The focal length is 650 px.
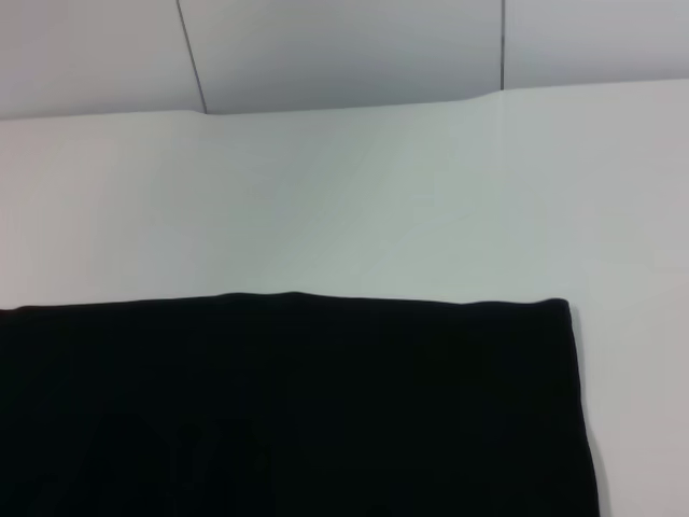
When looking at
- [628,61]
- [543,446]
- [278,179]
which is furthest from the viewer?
[628,61]

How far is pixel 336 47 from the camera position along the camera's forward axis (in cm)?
83.3

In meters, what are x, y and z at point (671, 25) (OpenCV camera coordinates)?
(0.373, -0.274, 0.767)

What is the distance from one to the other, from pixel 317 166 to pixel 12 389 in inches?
14.05

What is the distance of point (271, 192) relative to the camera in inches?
25.27

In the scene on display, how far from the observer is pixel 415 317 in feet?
1.475

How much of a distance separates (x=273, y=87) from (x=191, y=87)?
112 mm

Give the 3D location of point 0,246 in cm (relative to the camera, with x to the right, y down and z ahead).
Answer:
(-32.9, -1.3, 61.7)

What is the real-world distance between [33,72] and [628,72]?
76.3cm

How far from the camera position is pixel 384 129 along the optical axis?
738 millimetres

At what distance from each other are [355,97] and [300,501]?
624 millimetres

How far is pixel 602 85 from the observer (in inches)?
29.76

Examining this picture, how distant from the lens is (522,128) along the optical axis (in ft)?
2.277

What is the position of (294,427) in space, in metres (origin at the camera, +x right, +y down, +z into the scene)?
(-0.033, 0.097, 0.381)

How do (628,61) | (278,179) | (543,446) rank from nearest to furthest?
(543,446) → (278,179) → (628,61)

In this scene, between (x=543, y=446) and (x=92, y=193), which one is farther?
(x=92, y=193)

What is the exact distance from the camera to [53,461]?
0.383 metres

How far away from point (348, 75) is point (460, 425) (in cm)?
59.0

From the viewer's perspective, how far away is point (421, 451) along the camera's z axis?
357mm

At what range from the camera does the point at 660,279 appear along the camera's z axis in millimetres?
461

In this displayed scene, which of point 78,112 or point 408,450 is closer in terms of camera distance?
point 408,450

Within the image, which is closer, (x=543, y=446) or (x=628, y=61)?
(x=543, y=446)

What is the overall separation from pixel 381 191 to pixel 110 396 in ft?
1.013
